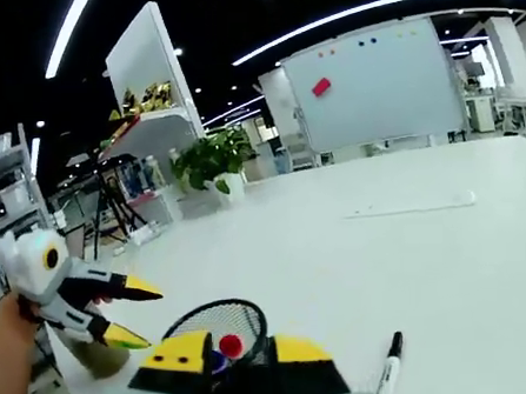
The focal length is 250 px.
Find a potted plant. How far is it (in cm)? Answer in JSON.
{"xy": [219, 157], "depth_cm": 94.8}
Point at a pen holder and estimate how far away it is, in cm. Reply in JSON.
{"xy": [213, 321], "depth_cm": 20.4}
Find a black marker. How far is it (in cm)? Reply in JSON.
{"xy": [390, 364], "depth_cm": 15.5}
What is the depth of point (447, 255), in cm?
25.1
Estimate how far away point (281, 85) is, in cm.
455.6
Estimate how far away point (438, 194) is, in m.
0.41
